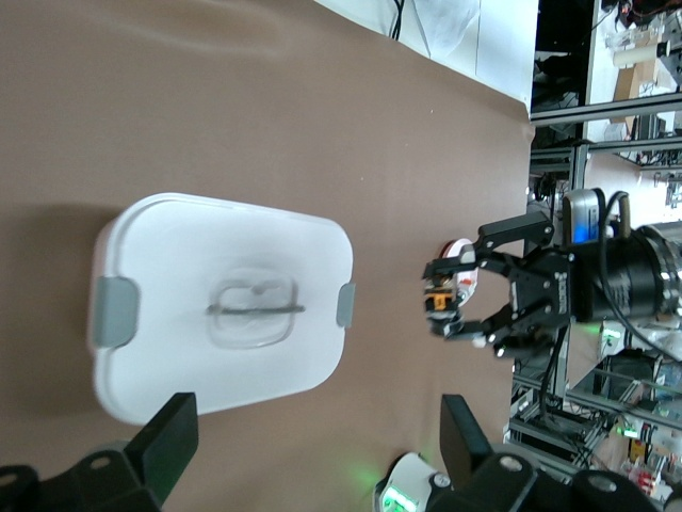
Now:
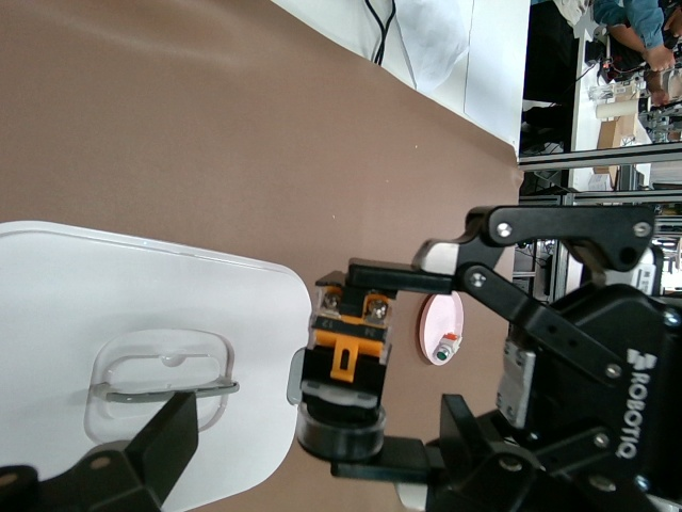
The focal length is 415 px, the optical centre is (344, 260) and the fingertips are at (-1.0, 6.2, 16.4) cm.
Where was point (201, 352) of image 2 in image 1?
[276, 285]
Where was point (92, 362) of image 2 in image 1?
[209, 289]
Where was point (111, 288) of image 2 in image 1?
[218, 238]
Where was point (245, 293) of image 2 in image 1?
[304, 241]
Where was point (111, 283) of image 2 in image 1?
[218, 234]
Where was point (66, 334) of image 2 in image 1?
[194, 270]
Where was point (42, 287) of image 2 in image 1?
[178, 238]
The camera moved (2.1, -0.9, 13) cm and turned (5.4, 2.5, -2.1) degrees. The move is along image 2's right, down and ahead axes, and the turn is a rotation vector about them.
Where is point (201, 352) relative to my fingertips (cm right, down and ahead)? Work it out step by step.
Match in image 1: (276, 285)
Lens distortion: small
With the camera's turn undone = (276, 285) rotated by (-5.4, -2.5, 2.1) degrees = (255, 322)
Disparity in x = 255 - 201 = 54 px
Pixels from centre = 255 - 344 = -89 px
Depth = (focal length · move right - pixels from centre · move ahead) / disparity = (415 · 2.1 - (-89) · 13) / 54 = (871.5 - (-1157)) / 54 = 2028.5 / 54 = 37.6 cm
Right of the camera = (x - centre x) · depth / focal length = (201 - 344) · 37.6 / 415 = -13.0 cm
Down from the camera = (y - centre y) · depth / focal length = (352 - 260) · 37.6 / 415 = 8.3 cm
Offset = (right, down, depth) - fingertips = (-13.0, 8.3, 37.6) - (-1.0, 6.2, 16.4) = (-12.0, 2.1, 21.2) cm
Between the fingers? no
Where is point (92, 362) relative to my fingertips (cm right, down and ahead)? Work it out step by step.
Match in image 1: (209, 289)
Lens distortion: small
With the camera's turn undone = (209, 289) rotated by (-5.4, -2.5, 2.1) degrees = (185, 324)
Disparity in x = 185 - 92 = 93 px
Pixels from centre = 185 - 344 = -159 px
Depth = (focal length · move right - pixels from centre · move ahead) / disparity = (415 · 2.1 - (-159) · 13) / 93 = (871.5 - (-2067)) / 93 = 2938.5 / 93 = 31.6 cm
Right of the camera ≈ -19.5 cm
Down from the camera ≈ 7.8 cm
Offset = (right, down, depth) - fingertips = (-19.5, 7.8, 31.6) - (-1.0, 6.2, 16.4) = (-18.5, 1.6, 15.2) cm
Between the fingers? no
